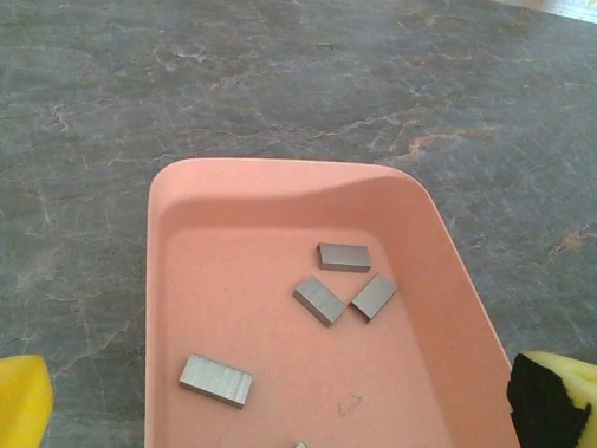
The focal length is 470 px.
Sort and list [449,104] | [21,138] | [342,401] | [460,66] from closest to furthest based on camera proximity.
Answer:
[342,401] < [21,138] < [449,104] < [460,66]

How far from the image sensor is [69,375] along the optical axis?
0.177m

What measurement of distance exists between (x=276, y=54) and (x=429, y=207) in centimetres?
19.2

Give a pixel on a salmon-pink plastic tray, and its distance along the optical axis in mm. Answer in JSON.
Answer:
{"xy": [150, 277], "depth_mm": 173}

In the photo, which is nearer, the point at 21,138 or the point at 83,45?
the point at 21,138

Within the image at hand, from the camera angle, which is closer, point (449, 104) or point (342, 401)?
point (342, 401)

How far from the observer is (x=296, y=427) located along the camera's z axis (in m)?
0.187

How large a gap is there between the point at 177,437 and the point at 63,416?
0.141 ft

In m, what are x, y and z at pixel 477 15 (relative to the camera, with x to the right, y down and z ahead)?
(0.187, -0.218, 0.488)

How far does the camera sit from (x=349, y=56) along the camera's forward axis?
37.5 centimetres

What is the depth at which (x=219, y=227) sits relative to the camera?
0.771 ft

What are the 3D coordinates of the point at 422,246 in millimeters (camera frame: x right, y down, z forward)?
(59, 11, 227)

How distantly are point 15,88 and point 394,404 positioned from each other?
268 millimetres

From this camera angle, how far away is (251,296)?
21.7cm

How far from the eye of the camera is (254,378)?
194 millimetres

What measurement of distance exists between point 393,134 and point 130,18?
21.1 cm

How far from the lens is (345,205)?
9.54 inches

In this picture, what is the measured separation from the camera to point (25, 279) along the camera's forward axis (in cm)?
19.5
